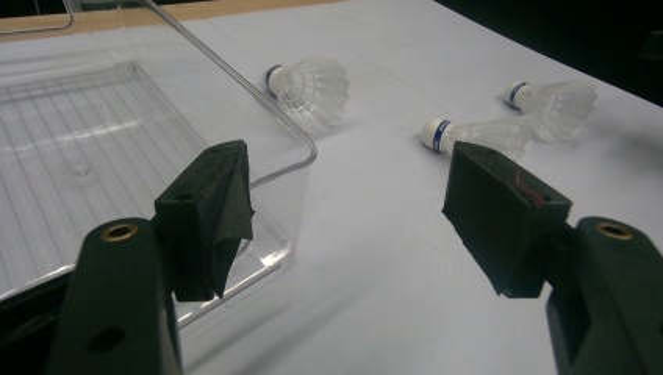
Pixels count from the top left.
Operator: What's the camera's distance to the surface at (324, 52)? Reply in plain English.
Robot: From the lens, the surface at (324, 52) is about 15.4 inches away.
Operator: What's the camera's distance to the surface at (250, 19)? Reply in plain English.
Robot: From the lens, the surface at (250, 19) is about 16.5 inches away.
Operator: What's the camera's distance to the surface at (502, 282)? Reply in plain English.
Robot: From the lens, the surface at (502, 282) is about 3.3 inches away.
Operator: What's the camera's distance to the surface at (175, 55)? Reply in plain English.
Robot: From the lens, the surface at (175, 55) is about 8.9 inches away.
